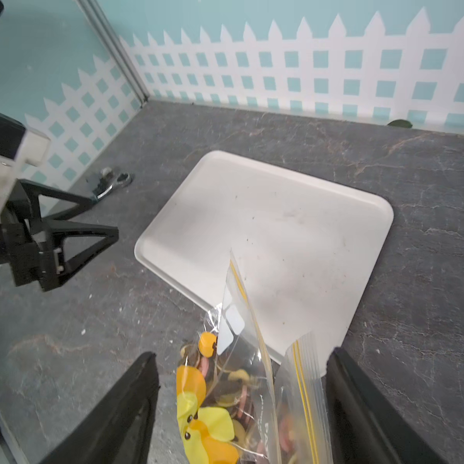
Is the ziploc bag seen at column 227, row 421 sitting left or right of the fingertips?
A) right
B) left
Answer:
B
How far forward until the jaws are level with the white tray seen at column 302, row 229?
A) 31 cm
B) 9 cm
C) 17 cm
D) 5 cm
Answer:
A
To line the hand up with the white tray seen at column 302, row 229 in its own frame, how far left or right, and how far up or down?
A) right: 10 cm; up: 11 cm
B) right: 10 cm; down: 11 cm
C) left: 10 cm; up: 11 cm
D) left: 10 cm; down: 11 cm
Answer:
B
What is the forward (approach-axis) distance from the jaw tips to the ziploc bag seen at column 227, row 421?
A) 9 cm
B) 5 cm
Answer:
A
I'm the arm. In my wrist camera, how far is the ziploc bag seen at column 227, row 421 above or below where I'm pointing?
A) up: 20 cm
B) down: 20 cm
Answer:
B
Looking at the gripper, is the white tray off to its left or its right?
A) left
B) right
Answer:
B
